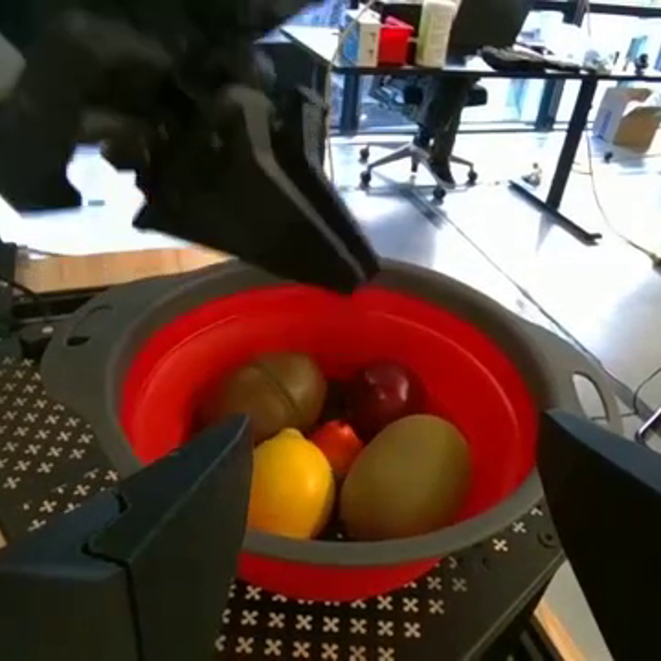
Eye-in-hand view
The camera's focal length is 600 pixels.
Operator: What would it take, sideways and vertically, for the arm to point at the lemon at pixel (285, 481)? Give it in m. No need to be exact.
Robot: left 0.04 meters, down 0.09 meters
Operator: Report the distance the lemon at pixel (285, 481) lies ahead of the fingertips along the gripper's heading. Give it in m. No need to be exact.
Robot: about 0.11 meters
